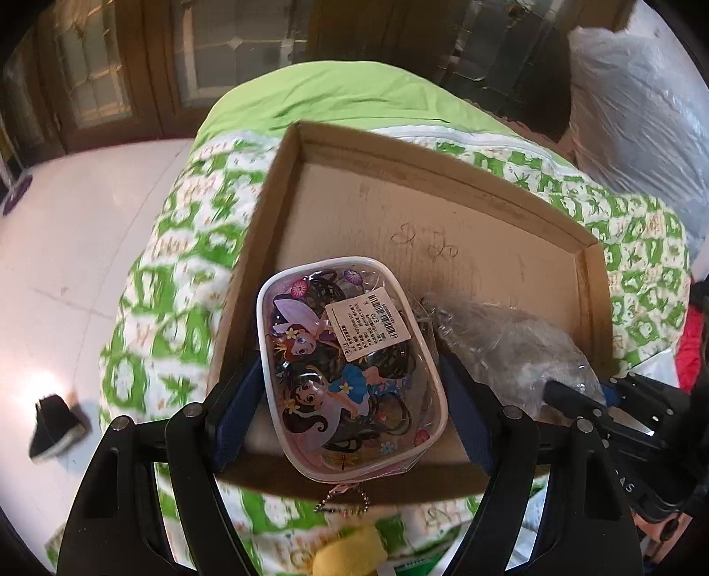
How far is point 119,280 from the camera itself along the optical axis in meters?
0.567

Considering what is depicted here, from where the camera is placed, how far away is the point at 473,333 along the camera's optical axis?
0.453ft

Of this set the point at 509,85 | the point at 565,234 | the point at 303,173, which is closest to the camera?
the point at 303,173

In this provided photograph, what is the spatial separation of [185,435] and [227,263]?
0.124 meters

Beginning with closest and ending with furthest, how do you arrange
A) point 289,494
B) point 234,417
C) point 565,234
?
point 234,417 < point 289,494 < point 565,234

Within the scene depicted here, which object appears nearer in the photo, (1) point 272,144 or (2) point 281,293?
(2) point 281,293

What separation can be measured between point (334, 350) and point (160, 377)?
0.112m

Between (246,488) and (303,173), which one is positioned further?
(303,173)

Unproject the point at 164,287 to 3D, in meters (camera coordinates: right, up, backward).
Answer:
(-0.128, 0.001, -0.153)

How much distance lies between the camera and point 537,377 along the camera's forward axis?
0.454 feet

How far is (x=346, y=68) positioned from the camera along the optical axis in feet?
0.734

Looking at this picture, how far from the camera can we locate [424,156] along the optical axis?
163 millimetres

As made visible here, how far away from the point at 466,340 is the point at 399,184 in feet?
0.385

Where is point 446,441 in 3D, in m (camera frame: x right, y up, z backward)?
(0.059, -0.098, -0.149)

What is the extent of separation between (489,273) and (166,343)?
221mm

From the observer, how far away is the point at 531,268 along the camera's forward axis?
0.197 metres

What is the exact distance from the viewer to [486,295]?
0.179 metres

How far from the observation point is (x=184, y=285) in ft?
0.504

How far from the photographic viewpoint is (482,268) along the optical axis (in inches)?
7.27

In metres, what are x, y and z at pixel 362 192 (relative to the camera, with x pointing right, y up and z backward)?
(0.005, 0.065, -0.180)

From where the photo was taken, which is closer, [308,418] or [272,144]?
[308,418]

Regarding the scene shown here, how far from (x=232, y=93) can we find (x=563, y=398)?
17.37 inches
